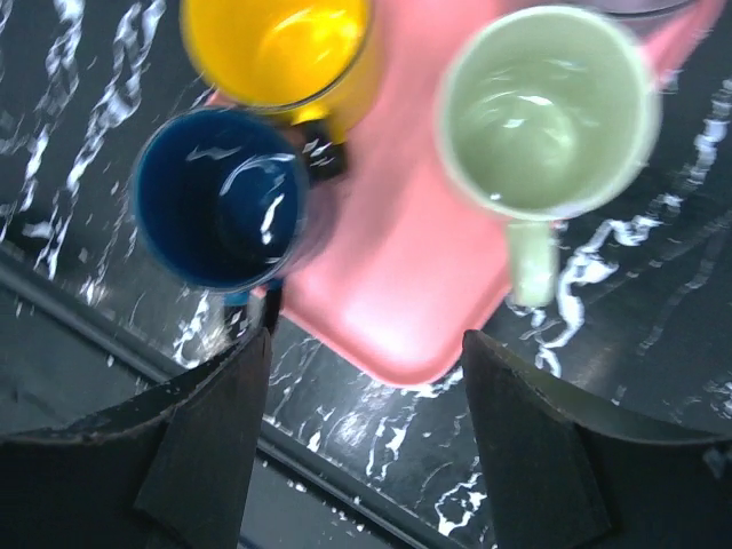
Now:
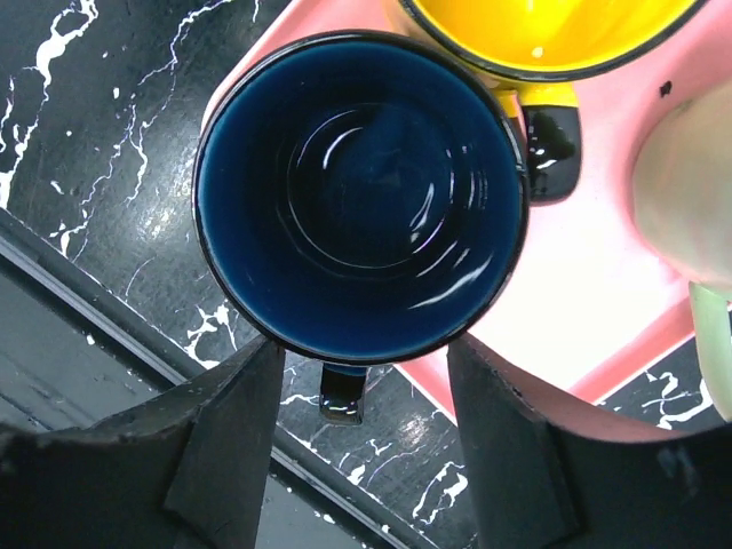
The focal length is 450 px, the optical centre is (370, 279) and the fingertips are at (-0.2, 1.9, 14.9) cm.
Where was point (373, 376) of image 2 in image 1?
[307, 353]
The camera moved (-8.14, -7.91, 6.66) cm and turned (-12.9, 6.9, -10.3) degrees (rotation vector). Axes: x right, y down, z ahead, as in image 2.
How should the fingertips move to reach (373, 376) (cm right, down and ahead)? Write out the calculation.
Match in image 1: (307, 353)
Lens distortion: small
With the camera's turn undone = (307, 353) rotated by (12.9, -6.9, 10.3) degrees = (248, 234)
Shift in y = 234 - 376 = -142 px
Pixels from centre = 234 - 279 = -45 px
Depth = (focal length * move down - pixels from centre * move ahead) / shift = (450 * (-7.91) - (-45) * 6.66) / (-142) = (-3559.5 - (-299.7)) / (-142) = -3259.8 / (-142) = 23.0 cm
Right of the camera = (x - centre x) * depth / focal length = (373 - 370) * 23.0 / 450 = 0.2 cm
Down from the camera = (y - centre y) * depth / focal length = (376 - 279) * 23.0 / 450 = 5.0 cm
From the fingertips = (right, down, depth) - fingertips = (0.2, 5.0, 23.0) - (-0.2, 1.9, 14.9) = (0.4, 3.1, 8.1) cm
Is that point where the fingertips would close? no
